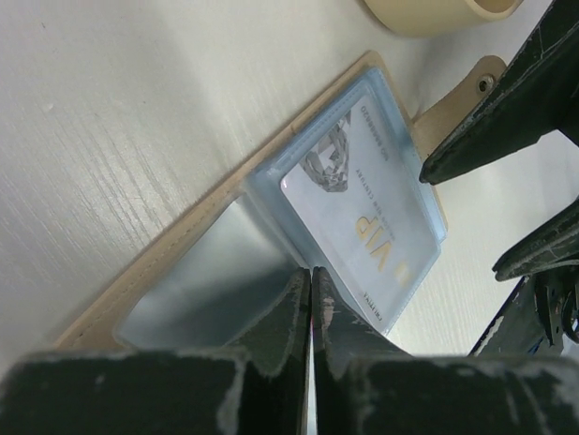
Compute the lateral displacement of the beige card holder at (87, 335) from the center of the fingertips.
left 2 inches
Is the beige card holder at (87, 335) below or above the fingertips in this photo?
below
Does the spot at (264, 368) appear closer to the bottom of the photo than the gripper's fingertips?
yes
